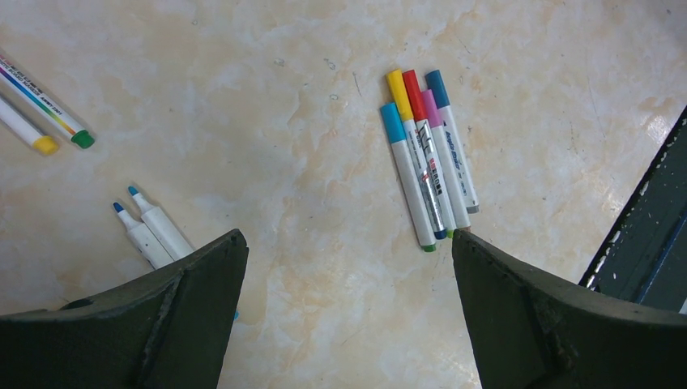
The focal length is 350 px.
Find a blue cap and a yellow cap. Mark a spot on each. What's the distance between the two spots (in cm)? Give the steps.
Blue cap: pixel (433, 77), depth ≈ 28.5 cm
Yellow cap: pixel (394, 77), depth ≈ 27.1 cm
Gap across the image ≈ 3.3 cm
Depth gap = 28.5 - 27.1 = 1.4 cm
Distance = √(gap across the image² + depth gap²) = √(3.3² + 1.4²) = 3.6 cm
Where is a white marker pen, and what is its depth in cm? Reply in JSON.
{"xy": [153, 216], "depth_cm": 22.3}
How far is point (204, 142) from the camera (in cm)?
24.2
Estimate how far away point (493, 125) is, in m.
0.310
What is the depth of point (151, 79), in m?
0.232
